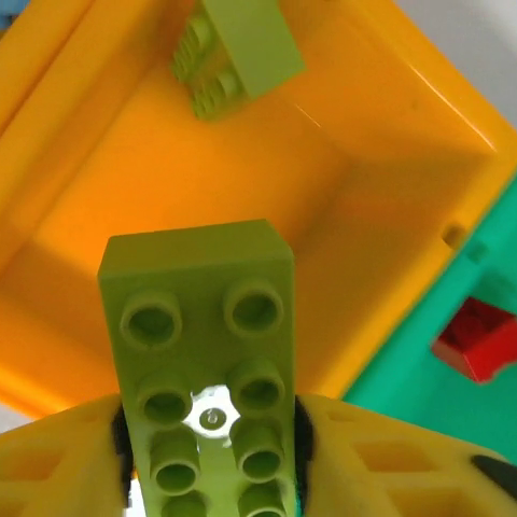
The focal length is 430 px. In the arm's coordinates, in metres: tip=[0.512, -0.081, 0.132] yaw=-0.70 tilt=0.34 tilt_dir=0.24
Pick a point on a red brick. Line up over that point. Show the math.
Red brick: at (480, 339)
Where the gripper would land: (213, 415)
Gap right in the picture: about 0.140 m
Gap up in the picture: about -0.021 m (measured in the arm's xy plane; from this camera angle, the point appears above the landing spot)
Picture right, in the arm's axes = (cos(yaw), sin(yaw)) = (cos(-0.70), sin(-0.70)) = (0.765, -0.644)
Picture up, in the arm's axes = (-sin(yaw), cos(yaw)) = (0.644, 0.765)
Move = gap right * picture right + gap up * picture up = 0.140 * (0.765, -0.644) + (-0.021) * (0.644, 0.765) = (0.094, -0.106) m
New position = tip + move = (0.512, -0.081) + (0.094, -0.106) = (0.606, -0.187) m
Distance to move = sqrt(0.094^2 + (-0.106)^2) = 0.142 m
Lined up before moving (within 0.02 m)? 0.142 >= 0.02, so no
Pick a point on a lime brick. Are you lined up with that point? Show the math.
Lime brick: at (197, 312)
Where the gripper would land: (213, 415)
Gap right in the picture: about -0.005 m
Gap up in the picture: about 0.028 m
Picture right, in the arm's axes = (cos(yaw), sin(yaw)) = (cos(-0.70), sin(-0.70)) = (0.765, -0.644)
Picture up, in the arm's axes = (-sin(yaw), cos(yaw)) = (0.644, 0.765)
Move = gap right * picture right + gap up * picture up = -0.005 * (0.765, -0.644) + 0.028 * (0.644, 0.765) = (0.014, 0.025) m
New position = tip + move = (0.512, -0.081) + (0.014, 0.025) = (0.526, -0.056) m
Distance to move = sqrt(0.014^2 + 0.025^2) = 0.029 m
Lined up (within 0.02 m)? 0.029 >= 0.02, so no
